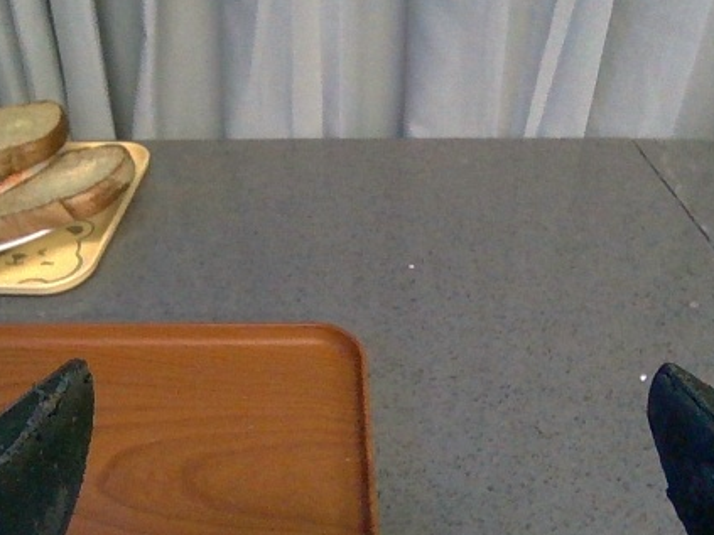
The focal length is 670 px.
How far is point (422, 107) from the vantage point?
0.664 meters

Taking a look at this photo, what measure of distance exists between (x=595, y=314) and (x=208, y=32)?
1.418ft

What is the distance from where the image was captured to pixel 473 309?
1.574ft

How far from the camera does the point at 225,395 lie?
40.5cm

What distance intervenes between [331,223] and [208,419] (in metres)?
0.224

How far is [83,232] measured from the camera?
545mm

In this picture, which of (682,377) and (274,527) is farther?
(274,527)

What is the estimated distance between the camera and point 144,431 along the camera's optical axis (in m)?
0.381

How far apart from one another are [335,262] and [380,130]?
0.236 meters

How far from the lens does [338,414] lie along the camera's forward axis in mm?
397

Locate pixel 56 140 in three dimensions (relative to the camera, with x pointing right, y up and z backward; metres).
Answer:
(-0.236, 0.099, -0.509)

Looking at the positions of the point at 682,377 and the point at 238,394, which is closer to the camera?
the point at 682,377

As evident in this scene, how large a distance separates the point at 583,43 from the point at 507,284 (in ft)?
0.867

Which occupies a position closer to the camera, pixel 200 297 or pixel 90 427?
pixel 90 427

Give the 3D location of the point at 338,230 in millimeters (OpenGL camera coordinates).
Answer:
(-16, 31, -558)

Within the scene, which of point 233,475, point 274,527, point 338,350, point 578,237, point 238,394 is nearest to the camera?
point 274,527

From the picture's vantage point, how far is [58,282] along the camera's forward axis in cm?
48.6

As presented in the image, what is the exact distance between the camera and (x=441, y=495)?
359 millimetres

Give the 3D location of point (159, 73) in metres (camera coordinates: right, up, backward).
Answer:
(-0.198, 0.195, -0.653)

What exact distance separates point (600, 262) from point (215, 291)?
0.294 metres

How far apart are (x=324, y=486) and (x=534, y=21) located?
17.96 inches

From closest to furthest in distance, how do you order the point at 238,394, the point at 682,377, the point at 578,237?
the point at 682,377 → the point at 238,394 → the point at 578,237

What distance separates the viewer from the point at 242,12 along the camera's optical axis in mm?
598
